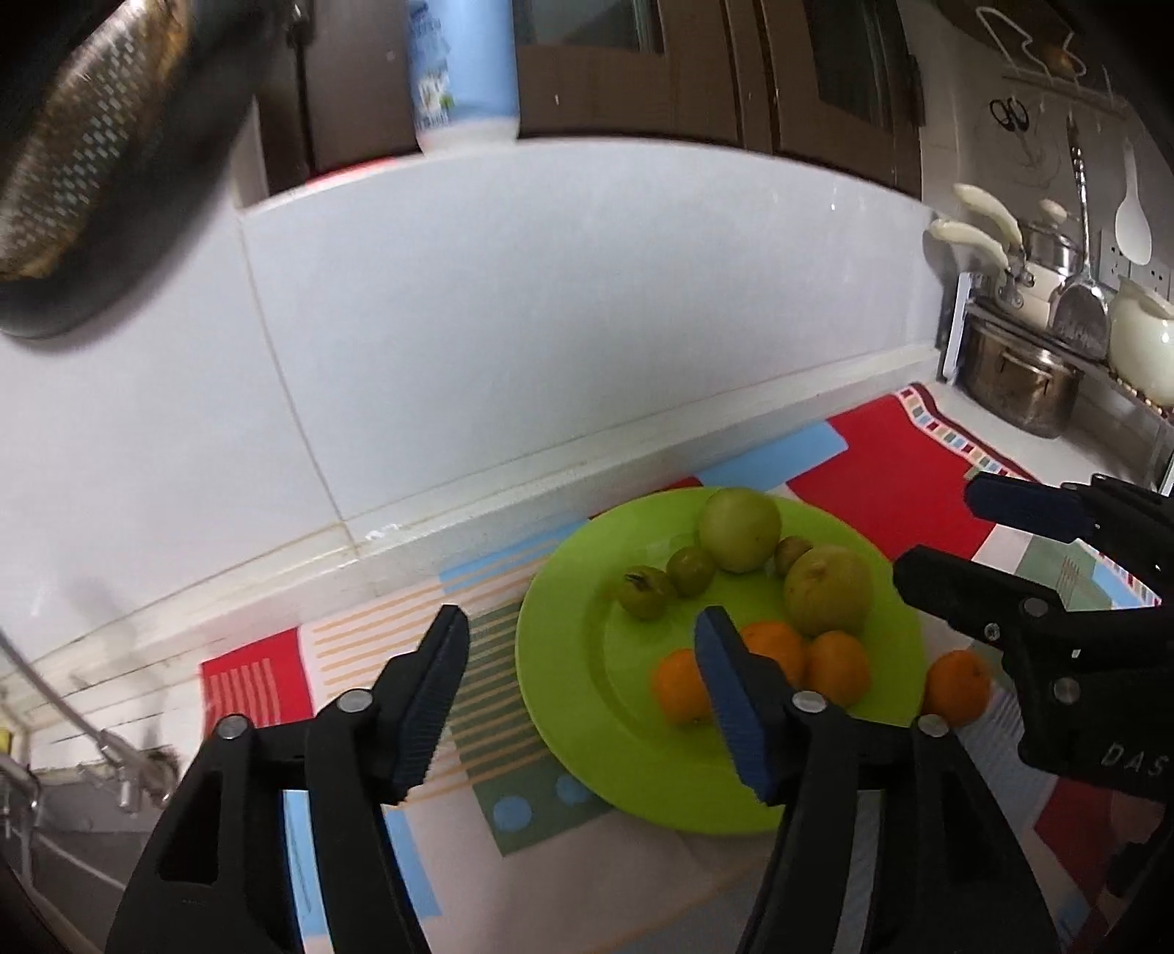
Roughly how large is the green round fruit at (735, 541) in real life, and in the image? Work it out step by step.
Real size ≈ 4.8 cm
Edge pixels: (728, 571), (749, 488)
Apparent size = sqrt((749 - 728)^2 + (571 - 488)^2) = 86 px
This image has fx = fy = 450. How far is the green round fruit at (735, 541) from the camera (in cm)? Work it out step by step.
Distance = focal length * real size / apparent size = 450 * 4.8 / 86 = 25.1 cm
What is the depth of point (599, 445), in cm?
29.8
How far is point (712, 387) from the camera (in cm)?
32.0
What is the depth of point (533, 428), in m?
0.271
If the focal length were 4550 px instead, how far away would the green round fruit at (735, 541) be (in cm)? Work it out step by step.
Distance = focal length * real size / apparent size = 4550 * 4.8 / 86 = 254.0 cm
